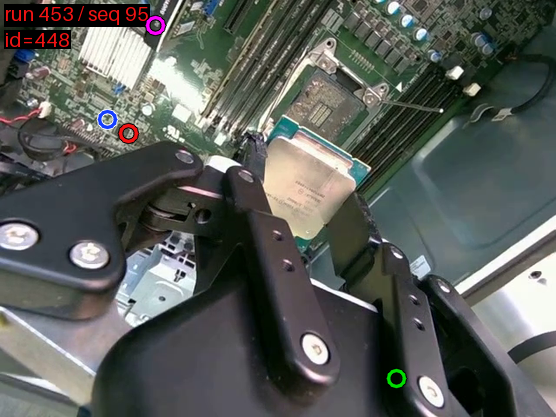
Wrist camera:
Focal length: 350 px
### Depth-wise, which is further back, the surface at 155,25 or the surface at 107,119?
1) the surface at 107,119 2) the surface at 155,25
1

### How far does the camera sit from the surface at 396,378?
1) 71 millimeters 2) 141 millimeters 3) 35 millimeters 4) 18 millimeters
1

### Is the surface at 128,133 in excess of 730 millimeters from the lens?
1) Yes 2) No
2

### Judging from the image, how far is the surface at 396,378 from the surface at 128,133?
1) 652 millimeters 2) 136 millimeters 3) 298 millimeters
3

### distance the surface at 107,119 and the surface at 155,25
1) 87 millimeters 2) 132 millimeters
2

